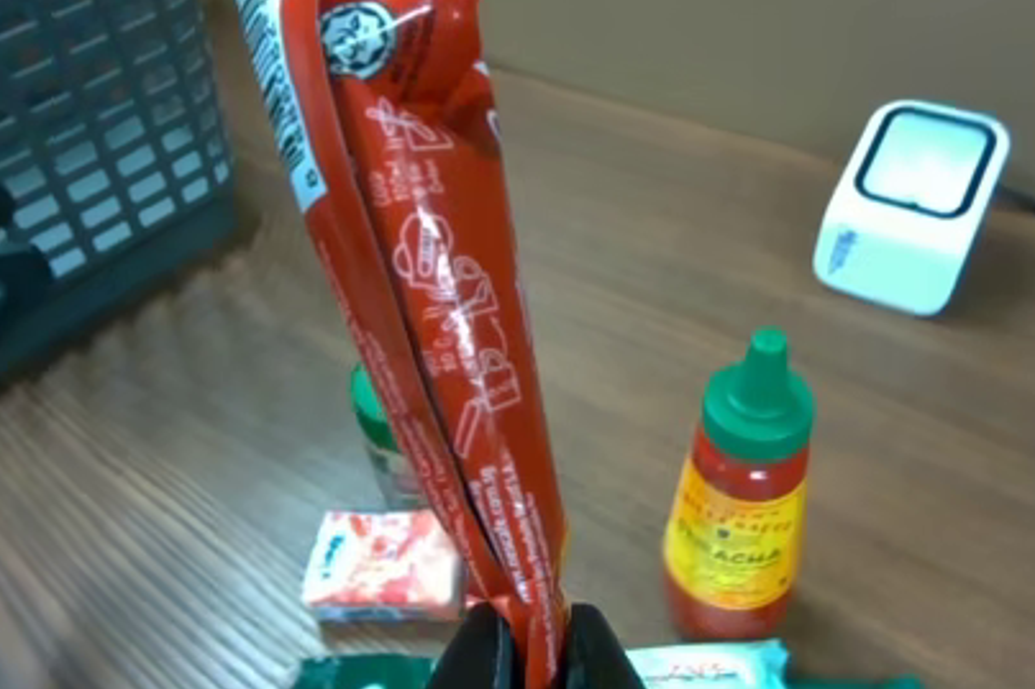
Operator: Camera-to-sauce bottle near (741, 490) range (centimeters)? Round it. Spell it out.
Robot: Thirty-two centimetres
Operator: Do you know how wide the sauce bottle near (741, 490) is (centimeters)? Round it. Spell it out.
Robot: Five centimetres
